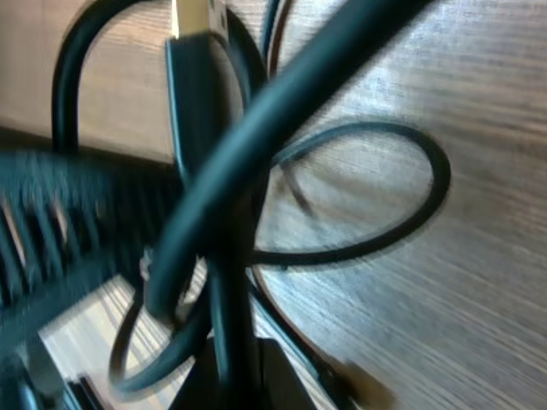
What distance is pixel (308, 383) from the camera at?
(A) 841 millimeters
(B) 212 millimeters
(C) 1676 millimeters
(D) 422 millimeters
B
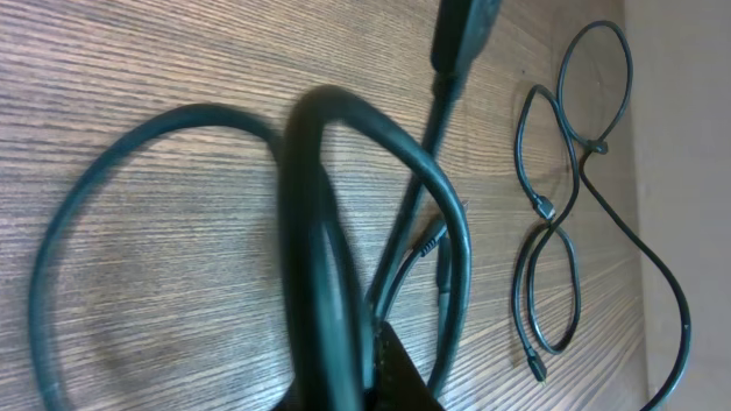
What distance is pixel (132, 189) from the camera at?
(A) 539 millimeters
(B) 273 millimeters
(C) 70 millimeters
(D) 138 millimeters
D
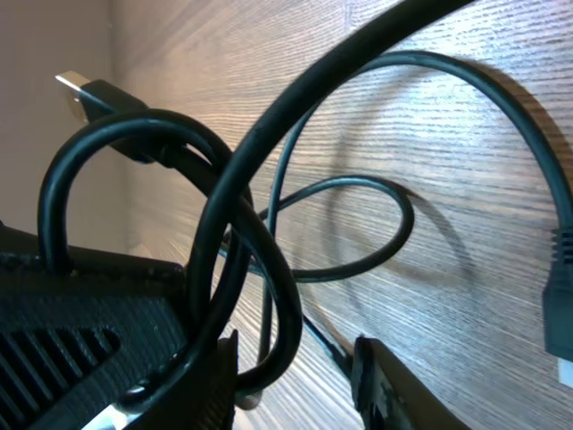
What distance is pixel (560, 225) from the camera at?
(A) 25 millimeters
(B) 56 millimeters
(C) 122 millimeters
C
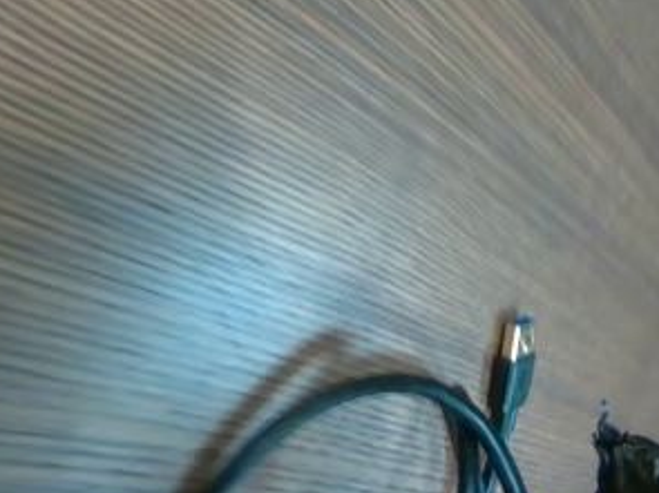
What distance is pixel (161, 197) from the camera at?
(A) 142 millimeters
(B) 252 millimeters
A
